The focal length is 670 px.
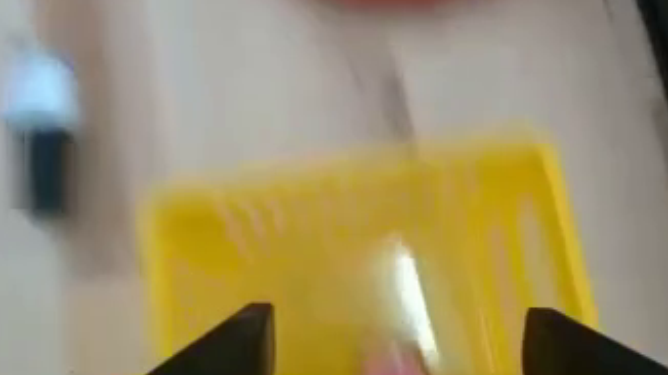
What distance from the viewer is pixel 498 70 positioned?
9.76 inches

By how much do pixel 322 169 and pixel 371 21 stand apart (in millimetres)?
60

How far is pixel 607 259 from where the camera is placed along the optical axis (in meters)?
0.229

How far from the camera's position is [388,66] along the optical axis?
0.814 feet

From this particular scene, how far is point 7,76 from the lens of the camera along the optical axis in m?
0.246

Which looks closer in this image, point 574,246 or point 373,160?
point 574,246

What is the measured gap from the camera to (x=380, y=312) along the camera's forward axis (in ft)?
0.728

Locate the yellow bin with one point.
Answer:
(367,218)

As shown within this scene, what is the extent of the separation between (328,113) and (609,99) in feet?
0.336

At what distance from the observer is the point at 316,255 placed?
0.732 ft

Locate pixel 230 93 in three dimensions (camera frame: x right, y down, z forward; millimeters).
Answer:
(-37, -34, 245)

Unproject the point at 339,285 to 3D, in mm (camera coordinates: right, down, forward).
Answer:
(2, 33, 223)

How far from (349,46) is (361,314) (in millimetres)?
99

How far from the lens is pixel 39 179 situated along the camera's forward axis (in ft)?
0.735

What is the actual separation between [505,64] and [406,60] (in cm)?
3.6

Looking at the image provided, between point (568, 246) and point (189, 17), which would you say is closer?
point (568, 246)

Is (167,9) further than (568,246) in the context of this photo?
Yes

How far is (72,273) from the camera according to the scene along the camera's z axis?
227 mm
